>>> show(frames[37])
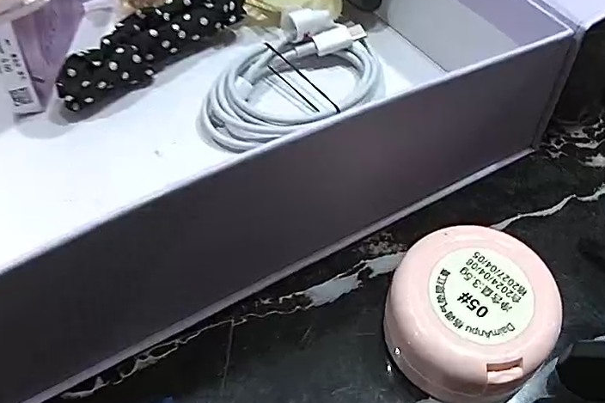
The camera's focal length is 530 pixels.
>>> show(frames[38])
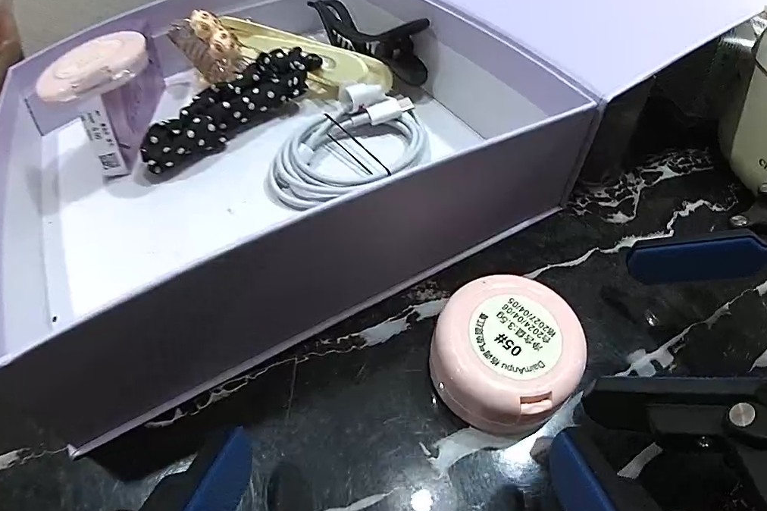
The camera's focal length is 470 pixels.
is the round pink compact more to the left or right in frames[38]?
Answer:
right
